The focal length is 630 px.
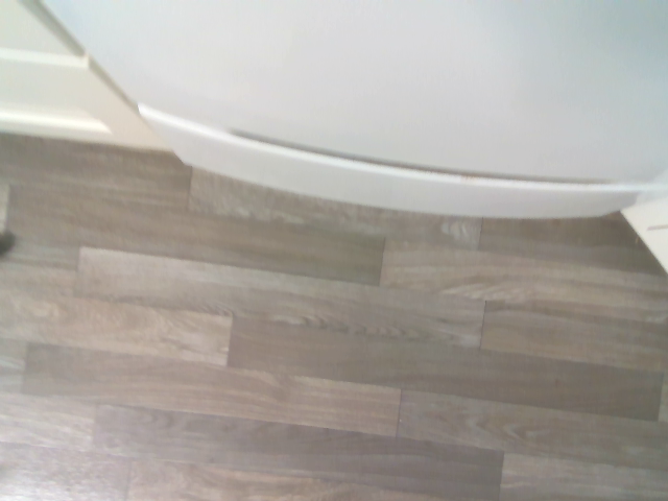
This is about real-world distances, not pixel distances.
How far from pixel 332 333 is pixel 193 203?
25.9cm

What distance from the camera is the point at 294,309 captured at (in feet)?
2.830

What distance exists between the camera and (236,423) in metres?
0.855

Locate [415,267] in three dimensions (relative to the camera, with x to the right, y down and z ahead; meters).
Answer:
(0.111, 0.032, 0.872)

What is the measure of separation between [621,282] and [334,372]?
1.367ft

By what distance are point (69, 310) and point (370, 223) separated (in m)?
0.418

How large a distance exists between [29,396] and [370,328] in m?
0.459

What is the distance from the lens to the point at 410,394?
0.868 metres

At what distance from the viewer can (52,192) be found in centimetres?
84.9

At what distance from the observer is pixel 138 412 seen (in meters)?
0.849

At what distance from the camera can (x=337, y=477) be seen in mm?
860

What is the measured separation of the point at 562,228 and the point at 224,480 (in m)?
0.574

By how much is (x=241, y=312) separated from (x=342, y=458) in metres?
0.241

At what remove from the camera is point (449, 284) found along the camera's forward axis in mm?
874

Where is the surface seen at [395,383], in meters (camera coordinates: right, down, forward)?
(0.082, 0.190, 0.867)

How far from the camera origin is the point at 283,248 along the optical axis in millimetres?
863

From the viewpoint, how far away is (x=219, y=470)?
33.58 inches

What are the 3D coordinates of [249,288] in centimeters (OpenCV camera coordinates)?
(-11.6, 6.0, 86.0)
